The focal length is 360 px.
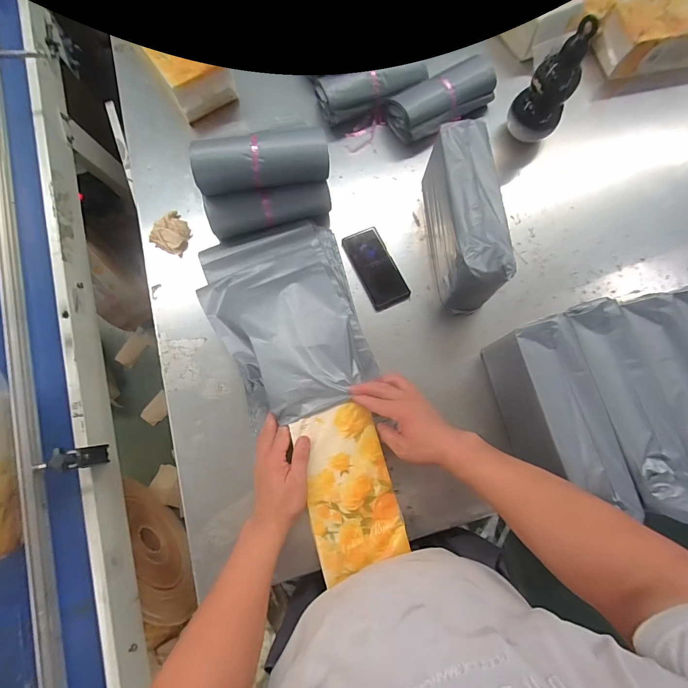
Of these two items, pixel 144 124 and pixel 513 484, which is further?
pixel 144 124

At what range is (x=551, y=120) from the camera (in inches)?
30.38

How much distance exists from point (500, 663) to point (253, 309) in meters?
0.525

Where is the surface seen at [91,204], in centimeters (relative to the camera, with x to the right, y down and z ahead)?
(-96.9, -53.5, 139.3)

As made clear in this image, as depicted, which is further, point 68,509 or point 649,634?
point 68,509

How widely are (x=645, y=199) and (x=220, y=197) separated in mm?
895

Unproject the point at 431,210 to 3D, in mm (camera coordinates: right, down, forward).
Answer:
(176, -270, 734)

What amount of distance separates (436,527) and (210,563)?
14.75 inches

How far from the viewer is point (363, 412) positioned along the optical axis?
0.558 m

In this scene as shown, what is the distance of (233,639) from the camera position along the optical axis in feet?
1.294

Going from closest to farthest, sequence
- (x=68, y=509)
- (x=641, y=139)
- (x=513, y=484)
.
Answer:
(x=513, y=484) < (x=68, y=509) < (x=641, y=139)

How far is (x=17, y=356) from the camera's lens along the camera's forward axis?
70.8 centimetres

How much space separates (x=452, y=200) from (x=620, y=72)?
68.2cm

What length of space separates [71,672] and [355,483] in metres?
0.668

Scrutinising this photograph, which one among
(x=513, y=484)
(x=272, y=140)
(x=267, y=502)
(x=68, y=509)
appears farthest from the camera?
(x=68, y=509)

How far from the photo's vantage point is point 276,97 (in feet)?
2.784

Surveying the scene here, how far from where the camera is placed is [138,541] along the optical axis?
106.5cm

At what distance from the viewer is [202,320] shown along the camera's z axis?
2.284ft

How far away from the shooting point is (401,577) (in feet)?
1.188

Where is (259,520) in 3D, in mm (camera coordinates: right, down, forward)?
(-114, 237, 488)

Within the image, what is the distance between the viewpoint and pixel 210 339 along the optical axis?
0.692 meters

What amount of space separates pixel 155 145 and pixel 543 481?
3.128 feet

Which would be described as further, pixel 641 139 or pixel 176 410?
pixel 641 139
